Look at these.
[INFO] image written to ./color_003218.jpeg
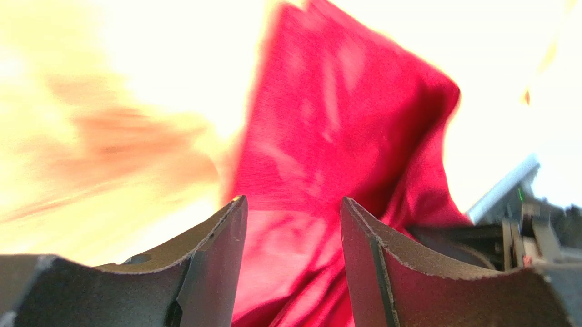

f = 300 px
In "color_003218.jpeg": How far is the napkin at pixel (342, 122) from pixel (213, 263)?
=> Roughly 12.9 cm.
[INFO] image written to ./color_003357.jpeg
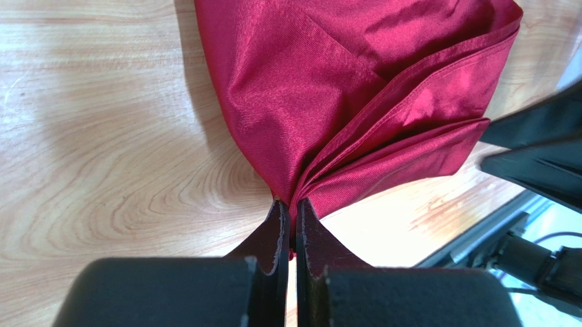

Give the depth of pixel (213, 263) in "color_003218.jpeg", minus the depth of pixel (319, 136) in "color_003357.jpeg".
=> -8.4 cm.
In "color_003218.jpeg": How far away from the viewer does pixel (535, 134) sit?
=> Roughly 46.5 cm.
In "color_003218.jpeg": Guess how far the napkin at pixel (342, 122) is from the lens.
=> Roughly 18.9 cm.
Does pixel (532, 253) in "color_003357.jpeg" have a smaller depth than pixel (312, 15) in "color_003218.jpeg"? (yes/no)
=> No.
